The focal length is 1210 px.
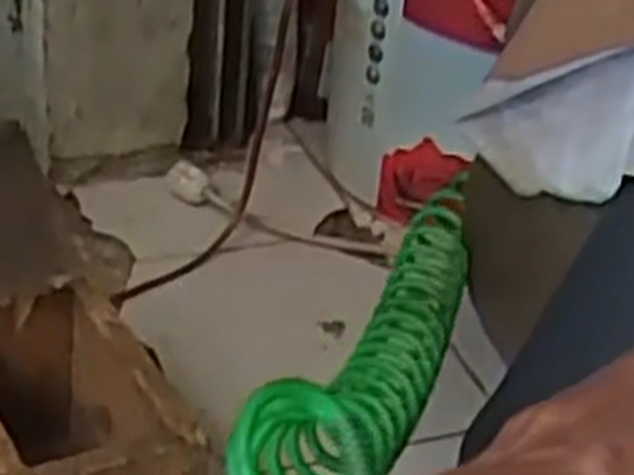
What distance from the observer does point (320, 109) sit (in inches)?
56.47

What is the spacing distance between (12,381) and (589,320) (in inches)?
16.06

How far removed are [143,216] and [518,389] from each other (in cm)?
55.4

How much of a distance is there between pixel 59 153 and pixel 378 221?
0.339 meters

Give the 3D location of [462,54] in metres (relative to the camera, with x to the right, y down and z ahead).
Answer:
(0.131, -0.166, 1.142)

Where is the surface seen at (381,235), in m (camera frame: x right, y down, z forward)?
(0.065, -0.001, 1.252)

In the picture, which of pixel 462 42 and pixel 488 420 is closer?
pixel 488 420

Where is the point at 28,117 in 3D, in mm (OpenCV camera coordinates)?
(-306, -128, 1272)

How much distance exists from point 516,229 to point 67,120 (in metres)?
0.516

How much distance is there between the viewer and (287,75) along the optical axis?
137.6 cm

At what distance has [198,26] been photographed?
1255mm

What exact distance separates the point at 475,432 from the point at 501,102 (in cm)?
23.9

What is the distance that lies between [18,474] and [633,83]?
1.447 ft

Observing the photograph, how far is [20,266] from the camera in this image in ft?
3.773

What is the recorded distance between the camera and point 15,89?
1.255m

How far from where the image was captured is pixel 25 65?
1234 millimetres

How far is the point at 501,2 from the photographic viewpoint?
3.626 feet

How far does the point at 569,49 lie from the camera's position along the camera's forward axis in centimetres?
78.1

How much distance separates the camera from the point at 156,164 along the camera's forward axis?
4.167 ft
